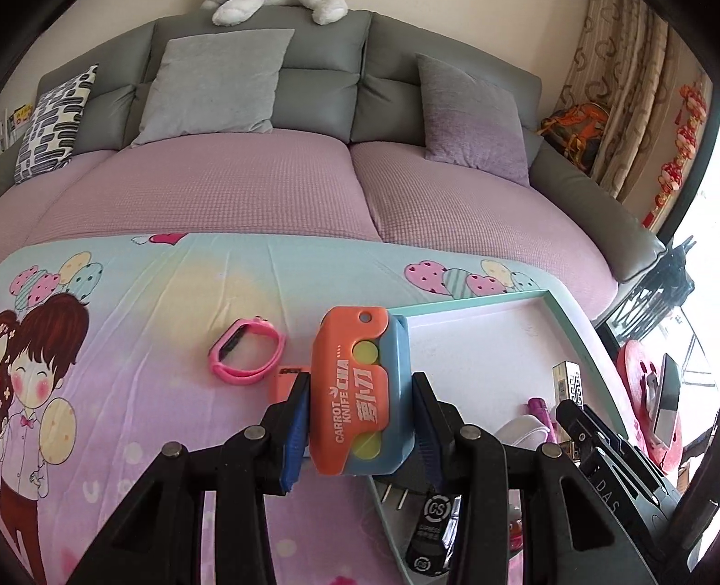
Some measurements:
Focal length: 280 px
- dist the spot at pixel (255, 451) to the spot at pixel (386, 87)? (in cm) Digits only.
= 96.7
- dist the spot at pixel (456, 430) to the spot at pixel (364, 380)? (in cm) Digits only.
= 4.0
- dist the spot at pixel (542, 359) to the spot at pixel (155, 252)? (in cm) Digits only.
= 47.4
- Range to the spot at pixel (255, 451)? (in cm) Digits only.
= 6.6
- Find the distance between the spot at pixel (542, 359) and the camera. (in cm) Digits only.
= 27.1
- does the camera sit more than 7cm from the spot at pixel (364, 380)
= yes
